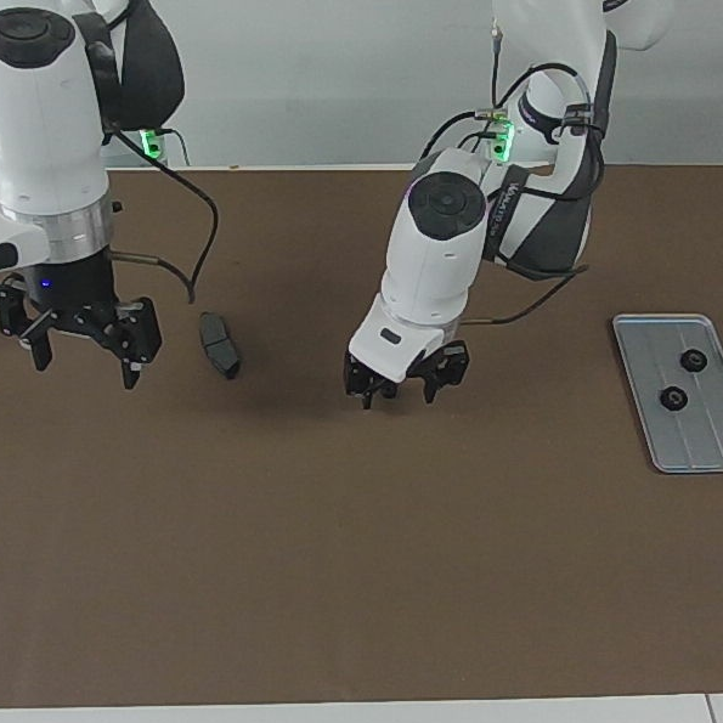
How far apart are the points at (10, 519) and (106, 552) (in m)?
0.127
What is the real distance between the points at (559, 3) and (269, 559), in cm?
67.0
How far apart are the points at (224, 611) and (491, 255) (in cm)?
48.7
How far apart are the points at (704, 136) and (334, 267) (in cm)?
145.0
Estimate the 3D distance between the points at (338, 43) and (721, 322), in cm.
110.6
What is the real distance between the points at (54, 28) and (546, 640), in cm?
76.5
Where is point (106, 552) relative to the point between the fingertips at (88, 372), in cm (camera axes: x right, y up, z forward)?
-1.9, -21.8, 12.2
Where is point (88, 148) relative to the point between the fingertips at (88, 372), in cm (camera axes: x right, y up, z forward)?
6.0, 18.3, -18.2
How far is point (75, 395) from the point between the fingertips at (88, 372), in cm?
27.0
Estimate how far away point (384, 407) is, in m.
0.988
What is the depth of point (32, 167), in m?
0.543
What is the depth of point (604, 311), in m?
1.074
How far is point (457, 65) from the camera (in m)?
1.848
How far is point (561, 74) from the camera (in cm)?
74.8
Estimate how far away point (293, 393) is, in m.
0.995
